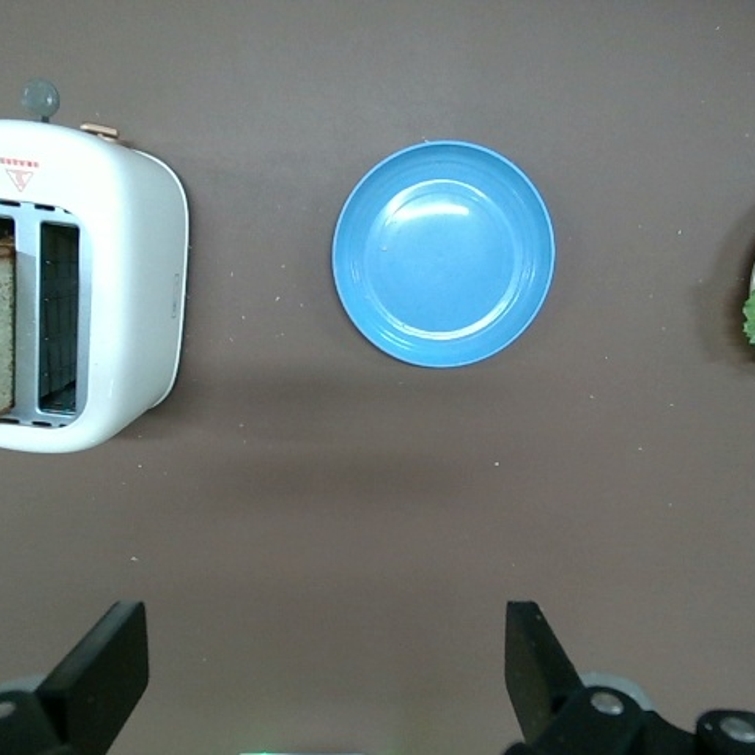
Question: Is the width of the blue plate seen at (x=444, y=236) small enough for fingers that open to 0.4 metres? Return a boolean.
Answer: true

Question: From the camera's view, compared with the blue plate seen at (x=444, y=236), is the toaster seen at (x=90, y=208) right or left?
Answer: left

